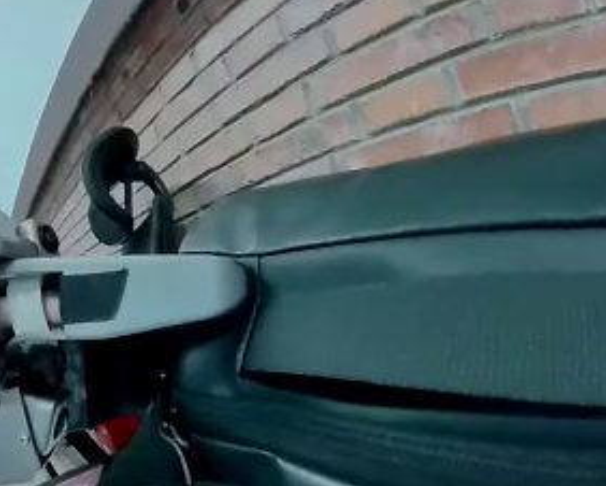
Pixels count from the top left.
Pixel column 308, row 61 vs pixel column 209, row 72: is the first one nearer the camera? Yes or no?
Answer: yes
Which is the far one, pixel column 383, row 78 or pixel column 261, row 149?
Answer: pixel column 261, row 149
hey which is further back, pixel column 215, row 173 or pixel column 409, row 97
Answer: pixel column 215, row 173
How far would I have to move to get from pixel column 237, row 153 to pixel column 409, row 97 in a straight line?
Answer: 11.9 inches
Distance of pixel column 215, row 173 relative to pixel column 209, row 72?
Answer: 7.4 inches
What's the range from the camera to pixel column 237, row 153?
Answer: 23.4 inches
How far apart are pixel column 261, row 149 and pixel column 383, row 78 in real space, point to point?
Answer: 8.9 inches
